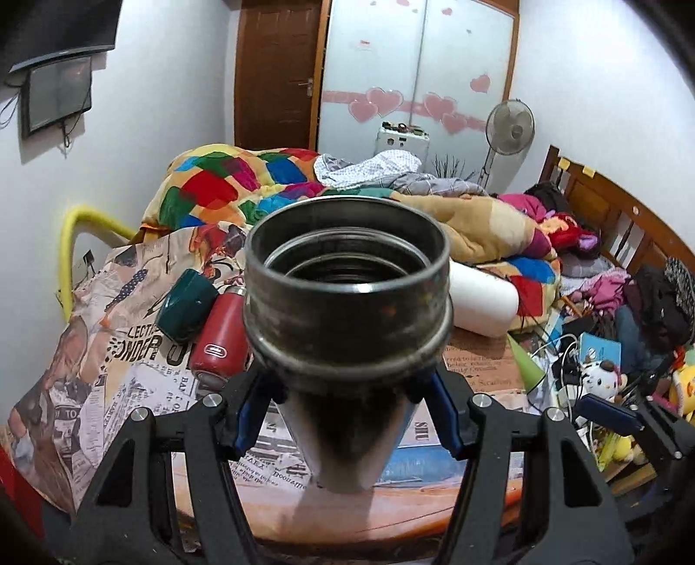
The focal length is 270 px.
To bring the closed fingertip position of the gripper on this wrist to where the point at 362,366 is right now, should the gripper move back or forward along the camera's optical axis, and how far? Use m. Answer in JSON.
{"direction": "back", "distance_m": 0.060}

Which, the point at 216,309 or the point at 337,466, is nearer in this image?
the point at 337,466

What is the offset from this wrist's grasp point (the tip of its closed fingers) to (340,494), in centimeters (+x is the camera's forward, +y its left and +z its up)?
(6.8, 0.7, -17.3)

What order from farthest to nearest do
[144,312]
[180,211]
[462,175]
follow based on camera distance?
[462,175] > [180,211] > [144,312]

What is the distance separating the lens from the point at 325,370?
7.0 cm

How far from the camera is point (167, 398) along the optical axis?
245 millimetres

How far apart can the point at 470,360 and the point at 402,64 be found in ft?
6.955

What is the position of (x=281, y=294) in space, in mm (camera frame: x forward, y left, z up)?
(64, 16, -3)

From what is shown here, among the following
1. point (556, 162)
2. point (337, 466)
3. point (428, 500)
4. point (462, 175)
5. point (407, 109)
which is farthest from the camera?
point (462, 175)

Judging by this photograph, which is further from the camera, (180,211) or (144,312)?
(180,211)

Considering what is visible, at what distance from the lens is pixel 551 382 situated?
0.477 metres

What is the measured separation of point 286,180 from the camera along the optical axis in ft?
3.038

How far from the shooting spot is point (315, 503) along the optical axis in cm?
18.8

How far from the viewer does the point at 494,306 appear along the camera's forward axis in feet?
1.012

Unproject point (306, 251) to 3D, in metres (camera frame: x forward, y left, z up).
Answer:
(0.109, 0.017, 0.012)

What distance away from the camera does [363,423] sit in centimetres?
8.5

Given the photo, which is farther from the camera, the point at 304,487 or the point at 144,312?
the point at 144,312

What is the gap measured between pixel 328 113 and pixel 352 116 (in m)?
0.191

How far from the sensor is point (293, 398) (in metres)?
0.082

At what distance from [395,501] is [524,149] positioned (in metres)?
2.178

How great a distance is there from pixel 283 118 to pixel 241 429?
2.858m

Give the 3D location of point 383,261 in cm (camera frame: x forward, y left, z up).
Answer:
(11.2, -1.5, 0.8)

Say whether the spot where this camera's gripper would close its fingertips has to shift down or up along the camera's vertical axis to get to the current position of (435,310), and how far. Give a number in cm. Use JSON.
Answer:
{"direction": "up", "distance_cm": 2.6}

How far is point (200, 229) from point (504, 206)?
2.697 feet

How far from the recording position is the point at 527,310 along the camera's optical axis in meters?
0.558

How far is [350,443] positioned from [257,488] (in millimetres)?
189

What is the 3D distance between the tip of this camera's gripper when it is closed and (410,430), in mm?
192
